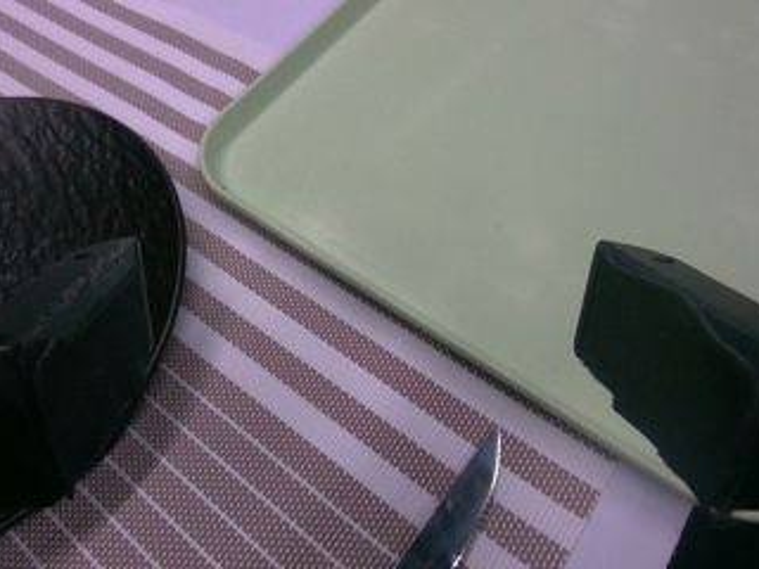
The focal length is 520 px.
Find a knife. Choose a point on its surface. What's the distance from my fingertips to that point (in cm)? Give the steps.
Where the fingertips would meet: pixel (374, 314), depth ~ 11.2 cm
Knife: pixel (439, 546), depth ~ 16.3 cm
Ahead = object depth - fingertip depth = 16.3 - 11.2 = 5.1 cm
Right of the fingertips ~ 2.6 cm
Down from the fingertips ~ 7.7 cm
Straight-line distance = sqrt(ahead**2 + right**2 + down**2) = sqrt(5.1**2 + 2.6**2 + 7.7**2) = 9.6 cm
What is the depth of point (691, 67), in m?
0.243
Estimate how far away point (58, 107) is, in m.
0.243
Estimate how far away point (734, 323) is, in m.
0.070
